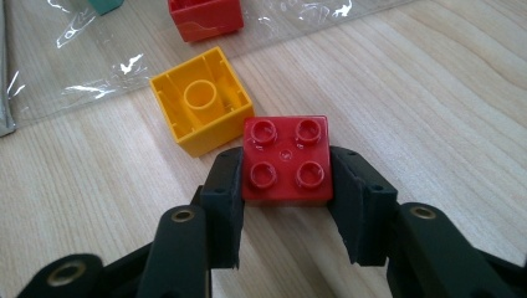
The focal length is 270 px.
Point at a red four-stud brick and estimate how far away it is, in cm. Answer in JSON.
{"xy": [286, 160], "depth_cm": 8.5}
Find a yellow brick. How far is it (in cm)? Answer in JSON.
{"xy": [203, 103], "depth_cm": 11.3}
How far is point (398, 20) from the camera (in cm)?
13.5
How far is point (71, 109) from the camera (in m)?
0.133
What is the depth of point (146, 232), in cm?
11.0
